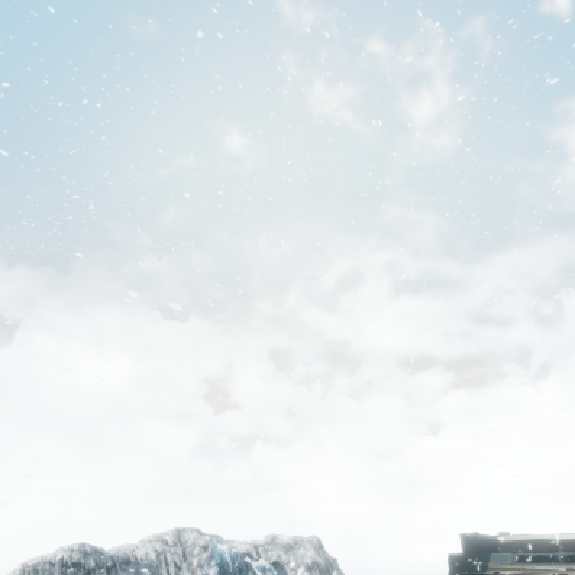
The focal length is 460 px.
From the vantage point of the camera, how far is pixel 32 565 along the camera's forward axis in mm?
19113

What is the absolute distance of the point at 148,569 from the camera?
22445 mm

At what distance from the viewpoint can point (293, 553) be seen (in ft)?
84.6

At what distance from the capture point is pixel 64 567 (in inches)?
774

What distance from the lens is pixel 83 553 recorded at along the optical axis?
67.8ft

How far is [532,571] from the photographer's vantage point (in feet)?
73.9

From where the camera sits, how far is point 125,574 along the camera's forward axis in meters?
21.4

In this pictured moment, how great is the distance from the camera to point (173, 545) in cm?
2463
